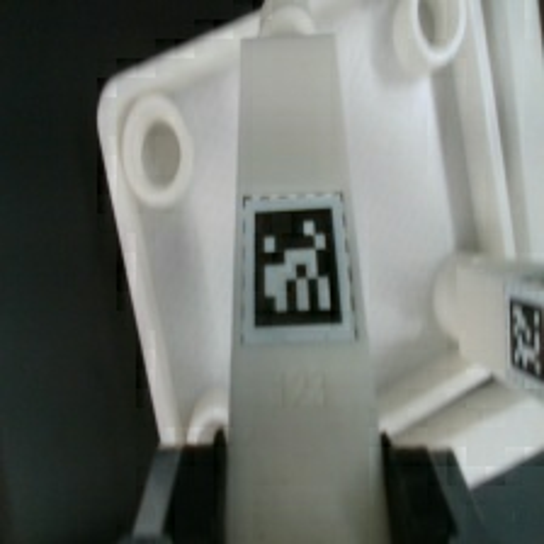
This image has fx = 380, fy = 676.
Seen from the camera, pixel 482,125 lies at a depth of 247 mm.
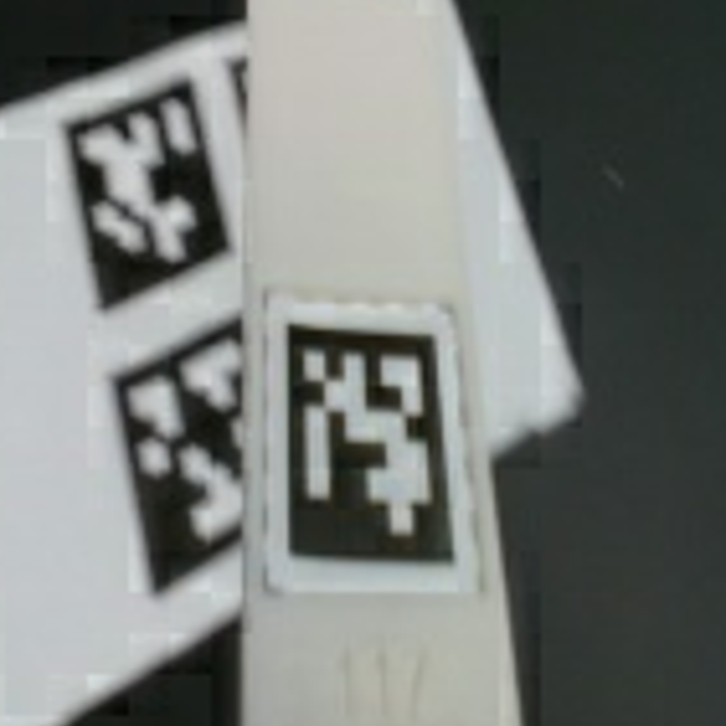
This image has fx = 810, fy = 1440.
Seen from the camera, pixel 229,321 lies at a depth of 283 mm.
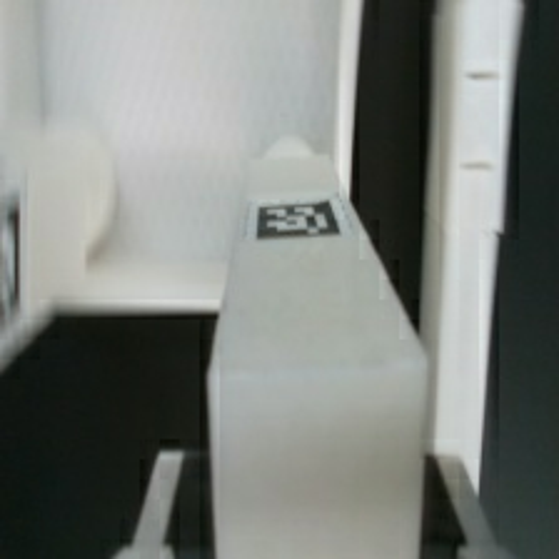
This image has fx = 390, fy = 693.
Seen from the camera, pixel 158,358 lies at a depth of 207 mm.
